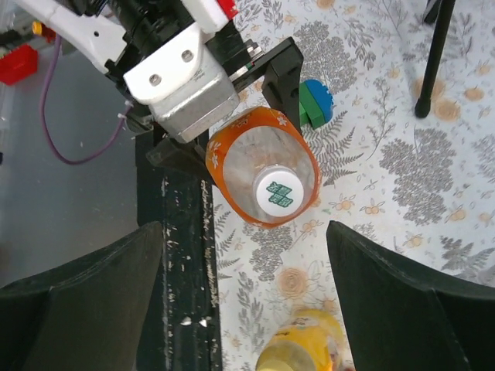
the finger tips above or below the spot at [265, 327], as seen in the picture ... Above.
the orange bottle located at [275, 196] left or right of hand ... Right.
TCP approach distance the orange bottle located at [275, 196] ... 3 cm.
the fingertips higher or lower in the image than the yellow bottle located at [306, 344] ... Higher.
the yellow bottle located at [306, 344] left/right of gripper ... Right.
